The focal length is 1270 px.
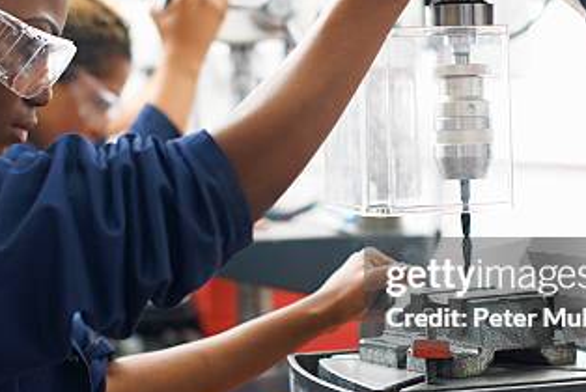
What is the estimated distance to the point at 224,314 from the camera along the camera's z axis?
2.39 metres

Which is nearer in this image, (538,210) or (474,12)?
(474,12)

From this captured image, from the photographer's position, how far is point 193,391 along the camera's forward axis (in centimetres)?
136

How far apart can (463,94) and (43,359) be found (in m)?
0.37

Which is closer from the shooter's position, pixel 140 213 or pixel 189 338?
pixel 140 213

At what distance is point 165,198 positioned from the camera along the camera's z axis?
83cm

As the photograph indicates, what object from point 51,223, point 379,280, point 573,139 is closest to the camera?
point 51,223

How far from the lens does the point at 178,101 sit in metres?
1.76

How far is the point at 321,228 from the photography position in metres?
2.12

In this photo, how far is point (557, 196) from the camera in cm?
180

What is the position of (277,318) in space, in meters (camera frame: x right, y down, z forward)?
(-0.02, 0.13, 1.34)

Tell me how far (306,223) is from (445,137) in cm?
126

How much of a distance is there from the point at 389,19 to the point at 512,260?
0.31 metres

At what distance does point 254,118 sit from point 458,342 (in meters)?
0.26

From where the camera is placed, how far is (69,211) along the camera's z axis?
2.68 feet

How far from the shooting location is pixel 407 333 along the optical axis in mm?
1009

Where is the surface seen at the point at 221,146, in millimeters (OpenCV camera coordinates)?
(-48, -33, 840)

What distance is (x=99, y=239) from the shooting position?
815mm

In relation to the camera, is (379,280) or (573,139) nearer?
(379,280)

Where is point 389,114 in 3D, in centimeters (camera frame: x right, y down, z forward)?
(9, -8, 119)

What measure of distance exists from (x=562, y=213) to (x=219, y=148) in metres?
1.02

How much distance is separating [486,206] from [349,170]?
230 mm

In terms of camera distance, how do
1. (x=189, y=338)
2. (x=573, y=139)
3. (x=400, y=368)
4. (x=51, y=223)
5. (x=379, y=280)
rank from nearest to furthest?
(x=51, y=223)
(x=400, y=368)
(x=379, y=280)
(x=573, y=139)
(x=189, y=338)
